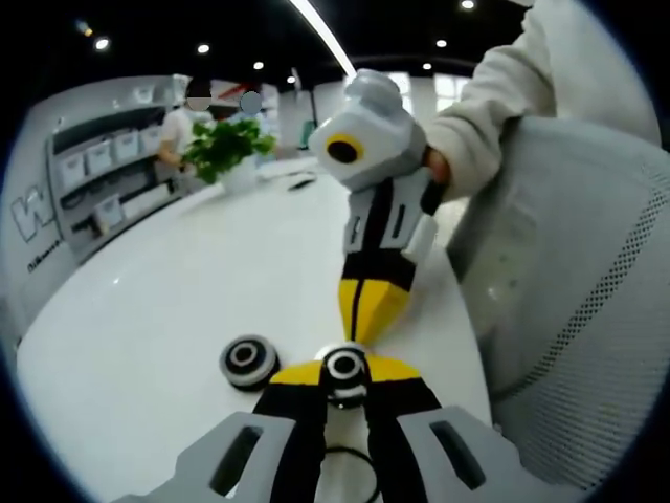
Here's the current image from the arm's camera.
<question>Which is the more faraway one, the point at (319, 110) or the point at (506, 275)?
A. the point at (319, 110) B. the point at (506, 275)</question>
<answer>A.</answer>
<question>Let me know whether the point at (403, 249) is farther from the camera than 6cm.
A. Yes B. No</question>
<answer>A.</answer>
<question>The point at (161, 293) or the point at (357, 396): which one is farther away from the camera?
A. the point at (357, 396) B. the point at (161, 293)</question>
<answer>B.</answer>
<question>Does the point at (418, 107) appear closer to the camera than the point at (375, 192) in this picture?
A. No B. Yes</question>
<answer>A.</answer>
<question>How far is the point at (403, 249) to the point at (506, 275)?
A. 6.5cm B. 12.2cm</question>
<answer>B.</answer>
